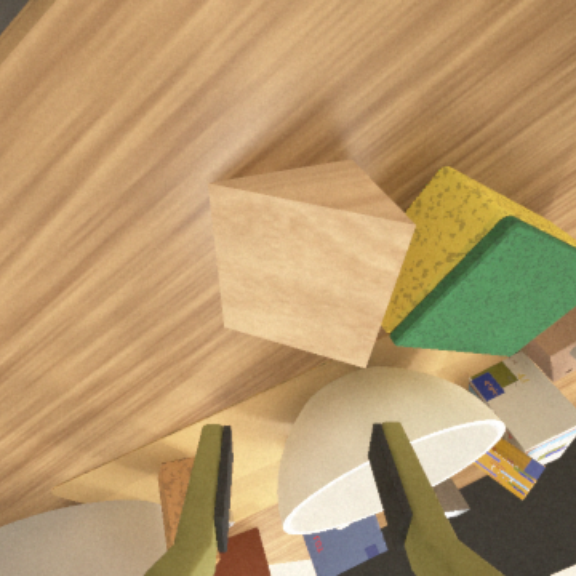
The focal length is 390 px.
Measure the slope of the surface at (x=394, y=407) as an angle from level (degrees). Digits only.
71
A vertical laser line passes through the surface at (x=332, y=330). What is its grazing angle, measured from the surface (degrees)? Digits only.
52
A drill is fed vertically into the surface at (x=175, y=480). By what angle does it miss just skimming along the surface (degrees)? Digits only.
0
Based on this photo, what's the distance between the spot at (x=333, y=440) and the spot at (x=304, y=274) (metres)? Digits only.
0.106
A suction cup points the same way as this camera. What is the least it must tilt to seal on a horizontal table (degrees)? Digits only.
50
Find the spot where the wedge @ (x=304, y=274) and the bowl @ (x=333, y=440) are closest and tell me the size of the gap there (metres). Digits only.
0.048
